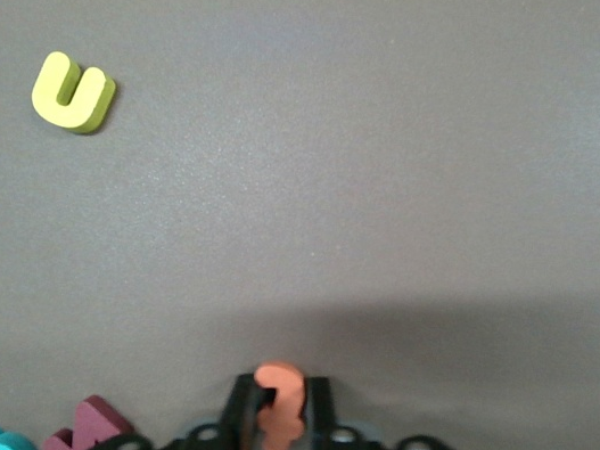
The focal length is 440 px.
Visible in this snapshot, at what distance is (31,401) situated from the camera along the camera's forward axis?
16.2 centimetres

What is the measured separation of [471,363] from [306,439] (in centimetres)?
6.5

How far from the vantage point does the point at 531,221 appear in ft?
0.51

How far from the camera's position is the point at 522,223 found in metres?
0.15

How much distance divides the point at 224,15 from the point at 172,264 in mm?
95

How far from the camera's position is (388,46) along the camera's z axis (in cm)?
16.3

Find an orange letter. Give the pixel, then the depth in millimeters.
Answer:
[279, 406], 144 millimeters

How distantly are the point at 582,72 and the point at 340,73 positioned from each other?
0.289ft

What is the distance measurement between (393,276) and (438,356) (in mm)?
33

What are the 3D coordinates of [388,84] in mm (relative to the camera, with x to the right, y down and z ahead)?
(33, -51, 162)

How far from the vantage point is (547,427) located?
15.0 cm

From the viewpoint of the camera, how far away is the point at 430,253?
0.16 meters

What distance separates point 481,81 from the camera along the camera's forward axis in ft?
0.53

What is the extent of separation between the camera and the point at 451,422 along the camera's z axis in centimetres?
15.2

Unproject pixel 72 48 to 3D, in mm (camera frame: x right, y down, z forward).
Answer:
(-86, -67, 171)
